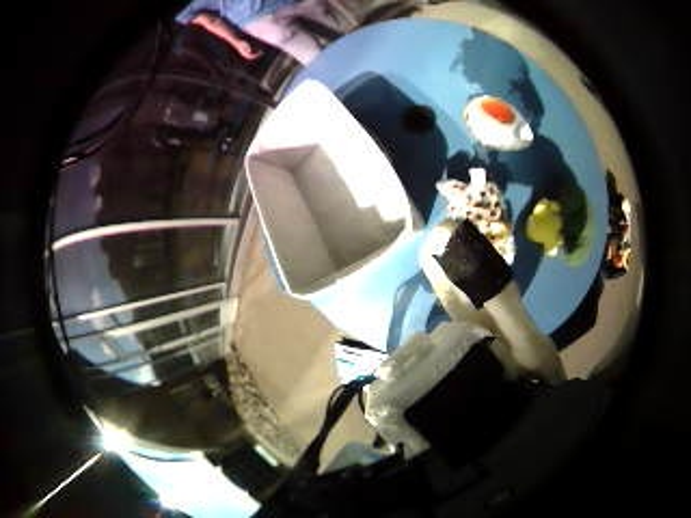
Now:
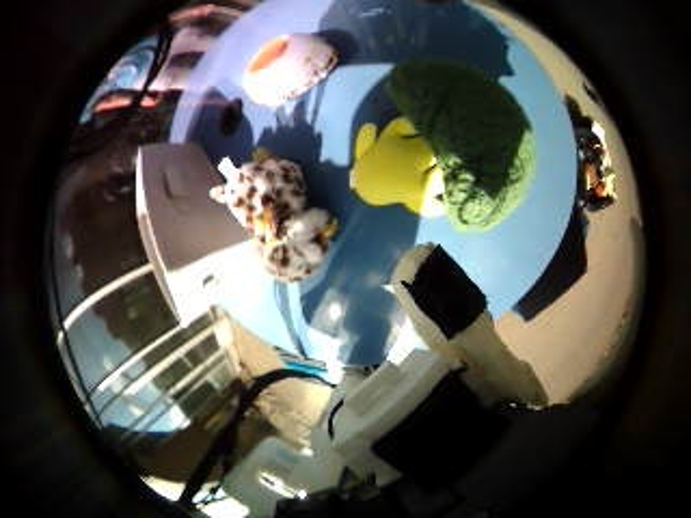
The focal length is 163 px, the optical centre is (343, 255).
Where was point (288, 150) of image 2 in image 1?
hidden
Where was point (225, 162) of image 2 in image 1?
[478, 170]
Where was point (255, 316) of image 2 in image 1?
[356, 305]
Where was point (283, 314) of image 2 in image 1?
[406, 306]
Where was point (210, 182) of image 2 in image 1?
hidden
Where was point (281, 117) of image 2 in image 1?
[477, 151]
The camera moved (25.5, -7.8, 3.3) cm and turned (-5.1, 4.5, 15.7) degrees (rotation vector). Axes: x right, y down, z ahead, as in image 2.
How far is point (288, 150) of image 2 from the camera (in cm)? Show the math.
In image 1: hidden, so can't triangulate
Estimated depth ≈ 19.1 cm
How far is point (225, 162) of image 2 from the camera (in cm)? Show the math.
In image 1: (478, 170)
Lens distortion: too large to triangulate
Estimated depth ≈ 13.2 cm
